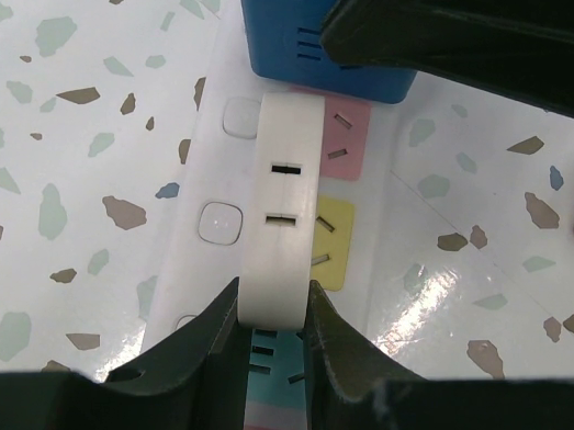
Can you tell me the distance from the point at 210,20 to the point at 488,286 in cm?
17.9

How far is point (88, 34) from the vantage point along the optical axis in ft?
0.66

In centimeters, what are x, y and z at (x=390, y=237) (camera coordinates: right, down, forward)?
(4.6, 1.0, 18.9)

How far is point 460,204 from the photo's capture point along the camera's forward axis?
7.62 inches

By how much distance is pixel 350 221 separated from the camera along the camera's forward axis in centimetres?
16.7

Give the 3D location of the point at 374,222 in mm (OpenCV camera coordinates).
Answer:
(35, 3, 170)

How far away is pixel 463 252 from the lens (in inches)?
7.45

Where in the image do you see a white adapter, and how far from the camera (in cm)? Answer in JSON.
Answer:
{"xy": [291, 213], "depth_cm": 10.1}

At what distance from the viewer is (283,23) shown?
0.13 m

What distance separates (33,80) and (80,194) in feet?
0.19

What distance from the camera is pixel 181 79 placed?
0.653 feet

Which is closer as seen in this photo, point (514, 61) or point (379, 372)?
point (379, 372)

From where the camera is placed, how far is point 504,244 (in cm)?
19.1

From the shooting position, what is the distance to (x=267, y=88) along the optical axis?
0.17 metres

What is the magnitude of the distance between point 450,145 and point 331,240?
0.08m

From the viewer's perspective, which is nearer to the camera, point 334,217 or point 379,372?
point 379,372

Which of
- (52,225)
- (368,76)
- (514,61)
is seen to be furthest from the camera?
(52,225)

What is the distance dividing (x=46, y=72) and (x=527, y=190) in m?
0.23
